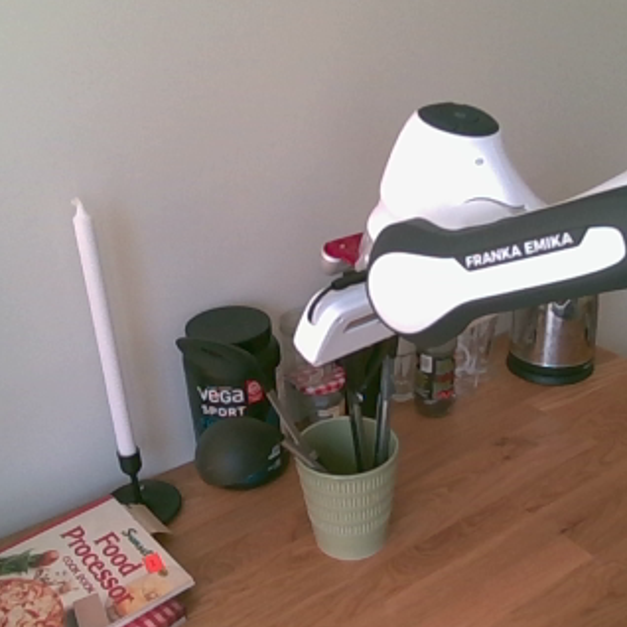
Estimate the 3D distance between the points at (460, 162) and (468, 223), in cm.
6.2
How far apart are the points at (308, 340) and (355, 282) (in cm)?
7.3
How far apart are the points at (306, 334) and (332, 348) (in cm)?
2.9
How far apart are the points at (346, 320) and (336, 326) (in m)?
0.012
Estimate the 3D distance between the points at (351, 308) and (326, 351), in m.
0.054
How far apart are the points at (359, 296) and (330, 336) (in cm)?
4.6
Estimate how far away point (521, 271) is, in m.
0.523
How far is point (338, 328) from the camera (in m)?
0.736
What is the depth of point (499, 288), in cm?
53.8
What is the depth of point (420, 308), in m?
0.579
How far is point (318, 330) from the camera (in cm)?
73.4
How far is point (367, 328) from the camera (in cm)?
77.3
